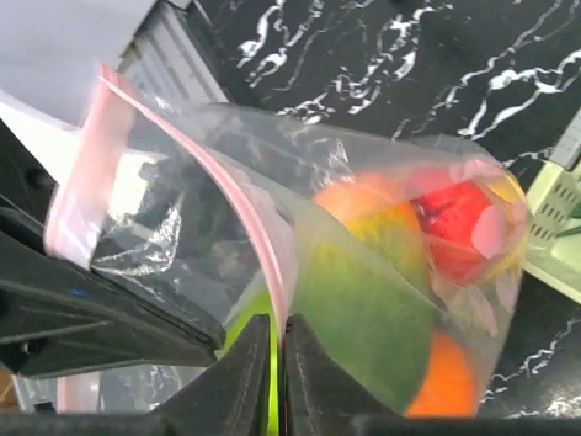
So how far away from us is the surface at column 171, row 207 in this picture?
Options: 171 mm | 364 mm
171 mm
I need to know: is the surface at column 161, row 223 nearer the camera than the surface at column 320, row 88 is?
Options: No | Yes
Yes
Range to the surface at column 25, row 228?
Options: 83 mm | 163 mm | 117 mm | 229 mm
163 mm
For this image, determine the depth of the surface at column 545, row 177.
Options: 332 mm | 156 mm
332 mm
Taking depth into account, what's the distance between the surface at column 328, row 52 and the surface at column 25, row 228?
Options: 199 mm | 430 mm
430 mm
